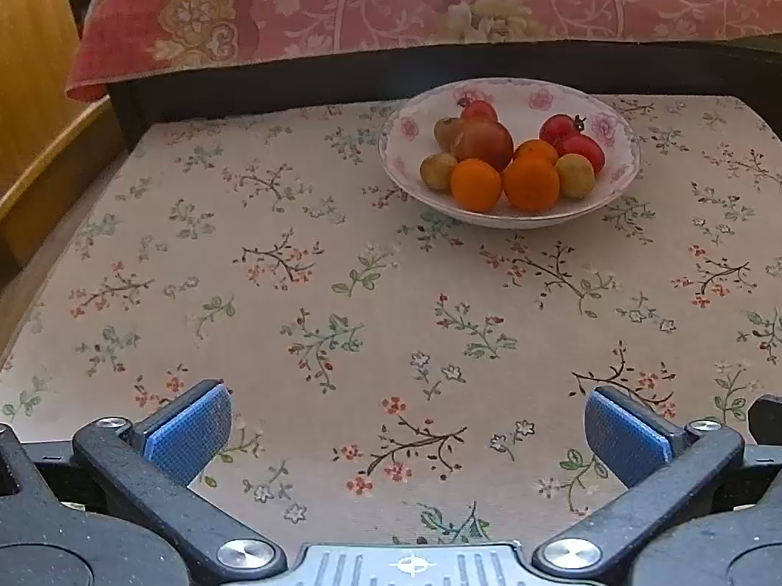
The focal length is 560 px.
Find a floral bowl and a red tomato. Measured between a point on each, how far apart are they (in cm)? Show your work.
Floral bowl: at (522, 102), depth ≈ 42.8 cm
Red tomato: at (583, 145), depth ≈ 35.8 cm
Gap across the image ≈ 5.7 cm
Depth gap = 42.8 − 35.8 = 7.0 cm
Straight-line distance = √(gap across the image² + depth gap²) = √(5.7² + 7.0²) = 9.0 cm
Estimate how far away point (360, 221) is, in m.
0.364
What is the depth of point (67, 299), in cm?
32.0
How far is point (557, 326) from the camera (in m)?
0.291
